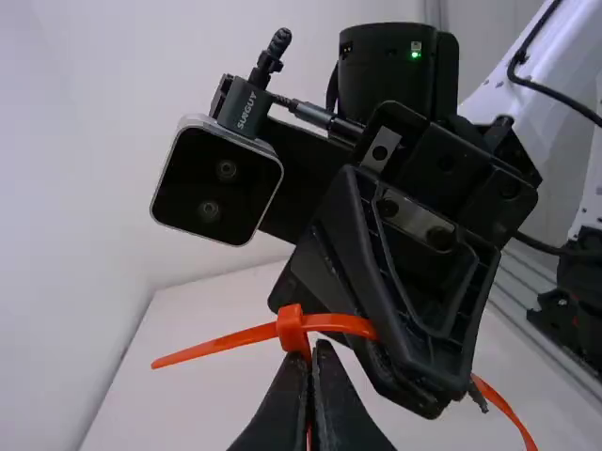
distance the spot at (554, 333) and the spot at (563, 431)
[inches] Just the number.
4.9
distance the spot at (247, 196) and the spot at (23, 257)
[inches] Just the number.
22.1
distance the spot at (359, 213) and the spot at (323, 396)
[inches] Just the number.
2.3
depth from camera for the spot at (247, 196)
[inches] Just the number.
5.7
